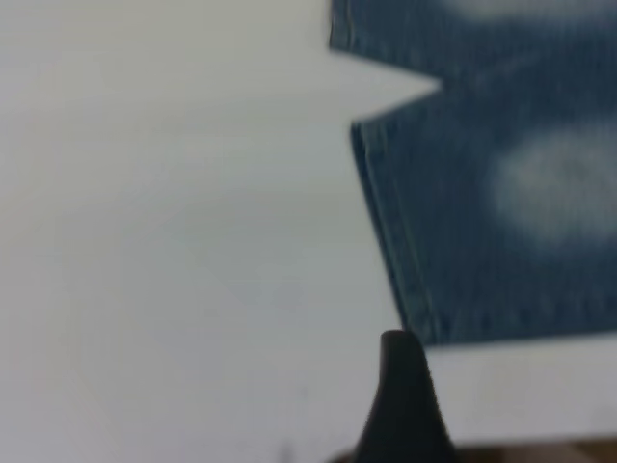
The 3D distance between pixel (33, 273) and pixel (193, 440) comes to 16 cm.
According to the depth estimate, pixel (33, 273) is 40 cm from the camera.
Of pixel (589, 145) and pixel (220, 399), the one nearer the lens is pixel (220, 399).
